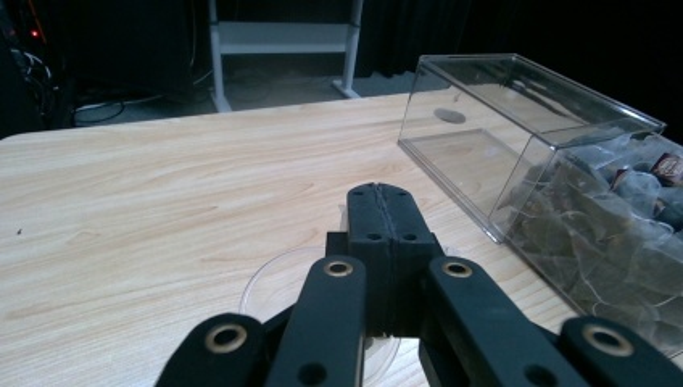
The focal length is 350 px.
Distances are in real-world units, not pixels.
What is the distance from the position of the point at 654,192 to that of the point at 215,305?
32.7 cm

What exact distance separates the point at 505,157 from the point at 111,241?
334mm

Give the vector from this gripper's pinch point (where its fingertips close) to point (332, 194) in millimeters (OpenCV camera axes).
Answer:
(-19, -7, 243)

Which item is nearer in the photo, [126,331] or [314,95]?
[126,331]

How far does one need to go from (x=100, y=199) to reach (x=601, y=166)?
410mm

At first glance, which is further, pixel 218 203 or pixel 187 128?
pixel 187 128

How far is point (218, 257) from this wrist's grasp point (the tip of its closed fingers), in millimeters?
201

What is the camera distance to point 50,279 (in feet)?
0.799

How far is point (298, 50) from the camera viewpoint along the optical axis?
1803 mm

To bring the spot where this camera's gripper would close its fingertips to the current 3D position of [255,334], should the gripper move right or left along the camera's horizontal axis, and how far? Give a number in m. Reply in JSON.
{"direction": "left", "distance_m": 0.024}

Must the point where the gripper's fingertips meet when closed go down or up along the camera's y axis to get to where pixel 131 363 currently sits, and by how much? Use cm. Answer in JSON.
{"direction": "down", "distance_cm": 9.5}

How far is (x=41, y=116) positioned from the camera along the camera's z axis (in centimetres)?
122.1

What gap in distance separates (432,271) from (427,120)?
339 mm

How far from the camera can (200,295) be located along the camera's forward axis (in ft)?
0.819

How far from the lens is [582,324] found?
58 millimetres

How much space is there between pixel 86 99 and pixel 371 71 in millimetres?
1628

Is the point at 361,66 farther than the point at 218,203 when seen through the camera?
Yes

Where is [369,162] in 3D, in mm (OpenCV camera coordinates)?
(33, -37, 411)

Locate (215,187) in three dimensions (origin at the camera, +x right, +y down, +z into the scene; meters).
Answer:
(-0.123, -0.006, 0.340)

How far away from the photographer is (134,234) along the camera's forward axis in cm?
28.3

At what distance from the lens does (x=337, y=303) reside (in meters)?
0.063

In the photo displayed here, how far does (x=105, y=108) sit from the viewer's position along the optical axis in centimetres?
164.2

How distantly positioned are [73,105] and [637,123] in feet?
6.009

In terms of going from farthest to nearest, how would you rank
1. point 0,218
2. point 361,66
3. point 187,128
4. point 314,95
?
point 361,66
point 314,95
point 187,128
point 0,218

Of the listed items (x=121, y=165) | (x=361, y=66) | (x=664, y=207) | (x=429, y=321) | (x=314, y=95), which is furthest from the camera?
(x=361, y=66)

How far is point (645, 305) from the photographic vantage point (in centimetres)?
23.7

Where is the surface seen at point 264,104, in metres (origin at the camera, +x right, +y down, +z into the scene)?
(-0.409, -0.479, 1.863)
